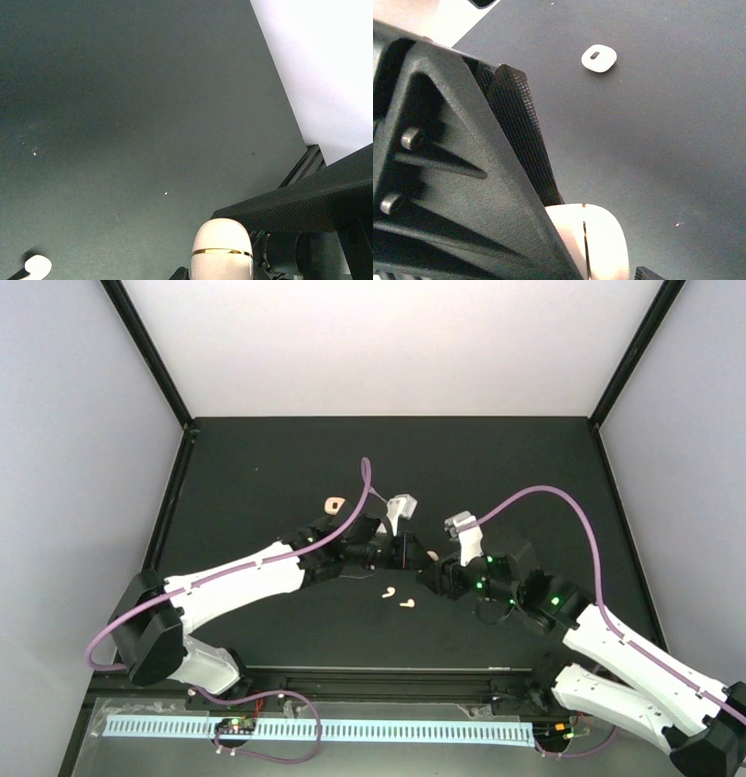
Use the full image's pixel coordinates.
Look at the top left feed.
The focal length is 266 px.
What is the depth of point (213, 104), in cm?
39.9
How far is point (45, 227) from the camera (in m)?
0.221
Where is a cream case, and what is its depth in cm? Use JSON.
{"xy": [222, 256], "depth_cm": 8.8}
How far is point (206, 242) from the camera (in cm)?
9.2
